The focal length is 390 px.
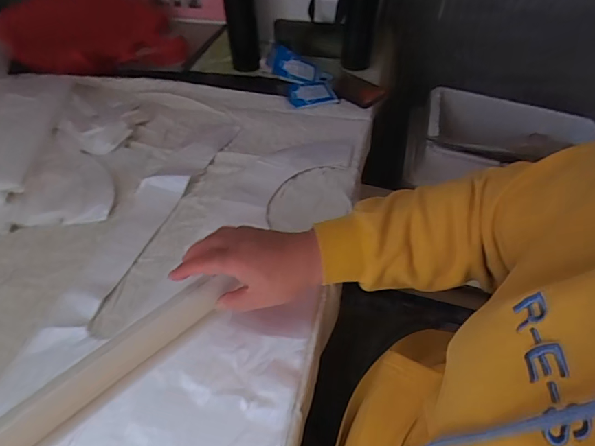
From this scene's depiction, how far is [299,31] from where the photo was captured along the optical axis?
793 millimetres

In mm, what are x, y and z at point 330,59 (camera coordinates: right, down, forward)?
(70, -345, 813)

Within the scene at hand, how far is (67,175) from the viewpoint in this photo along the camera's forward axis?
592 millimetres

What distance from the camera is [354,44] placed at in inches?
31.07

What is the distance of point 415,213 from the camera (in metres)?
0.38

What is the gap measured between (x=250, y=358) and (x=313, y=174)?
296 millimetres

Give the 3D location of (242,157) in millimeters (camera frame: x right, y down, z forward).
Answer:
(-90, -107, 627)

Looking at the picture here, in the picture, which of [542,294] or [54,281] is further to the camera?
[54,281]

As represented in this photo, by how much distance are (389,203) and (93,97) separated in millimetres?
615

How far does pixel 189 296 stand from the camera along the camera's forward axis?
1.408 feet

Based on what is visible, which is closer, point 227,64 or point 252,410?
point 252,410

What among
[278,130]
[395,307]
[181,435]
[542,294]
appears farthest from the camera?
[278,130]

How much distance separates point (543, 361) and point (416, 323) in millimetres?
336

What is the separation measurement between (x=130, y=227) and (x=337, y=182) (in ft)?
1.00

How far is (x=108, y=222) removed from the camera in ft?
1.78

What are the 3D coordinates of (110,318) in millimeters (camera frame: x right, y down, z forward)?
(-220, 112, 454)

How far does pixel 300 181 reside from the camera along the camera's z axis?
594 mm

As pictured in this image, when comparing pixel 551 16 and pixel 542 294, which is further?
pixel 551 16

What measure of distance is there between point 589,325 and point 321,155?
1.546 ft

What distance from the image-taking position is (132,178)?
1.966 ft

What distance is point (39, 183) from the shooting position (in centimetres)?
56.9

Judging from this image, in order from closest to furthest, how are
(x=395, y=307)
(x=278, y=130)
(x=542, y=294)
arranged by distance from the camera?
(x=542, y=294)
(x=395, y=307)
(x=278, y=130)

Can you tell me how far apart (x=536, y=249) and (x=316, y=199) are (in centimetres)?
32.6
